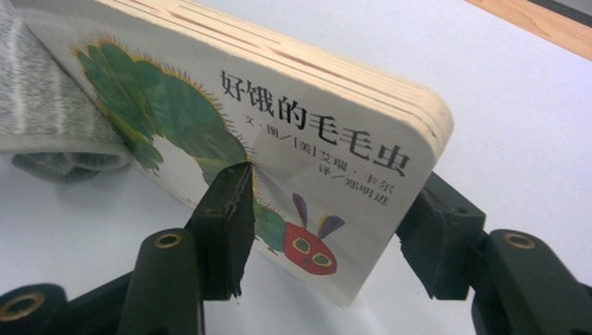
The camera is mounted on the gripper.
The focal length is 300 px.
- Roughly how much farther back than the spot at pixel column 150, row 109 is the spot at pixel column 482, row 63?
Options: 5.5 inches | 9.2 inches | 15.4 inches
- 5.5 inches
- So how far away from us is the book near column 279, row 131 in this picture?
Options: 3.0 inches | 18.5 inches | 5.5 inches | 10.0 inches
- 3.0 inches
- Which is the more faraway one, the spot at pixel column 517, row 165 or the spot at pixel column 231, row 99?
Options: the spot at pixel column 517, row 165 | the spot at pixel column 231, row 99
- the spot at pixel column 517, row 165
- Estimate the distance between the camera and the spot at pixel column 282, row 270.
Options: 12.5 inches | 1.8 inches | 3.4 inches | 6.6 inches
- 6.6 inches
